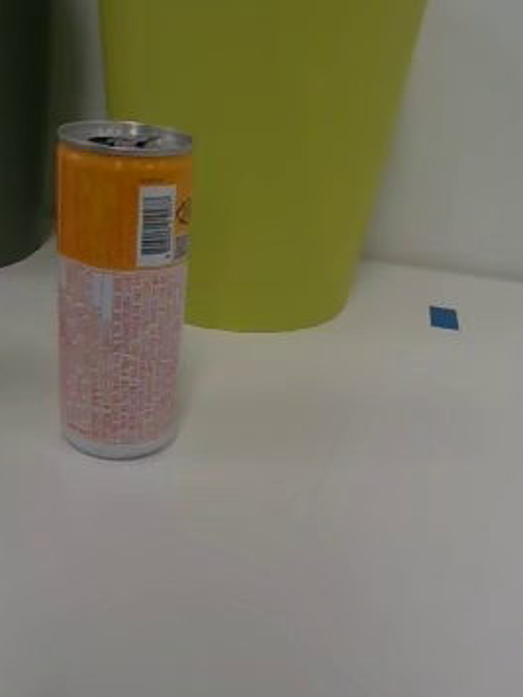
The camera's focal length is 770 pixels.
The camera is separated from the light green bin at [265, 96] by 40.7cm.
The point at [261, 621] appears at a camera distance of 25.6cm.
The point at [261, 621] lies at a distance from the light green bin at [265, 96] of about 26.9cm.
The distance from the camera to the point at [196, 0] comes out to 38.7cm.
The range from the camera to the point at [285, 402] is 39.7cm.
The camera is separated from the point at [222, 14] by 38.7cm.
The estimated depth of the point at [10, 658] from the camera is 22.9cm.
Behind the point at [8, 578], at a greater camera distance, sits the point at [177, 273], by 4.9cm.
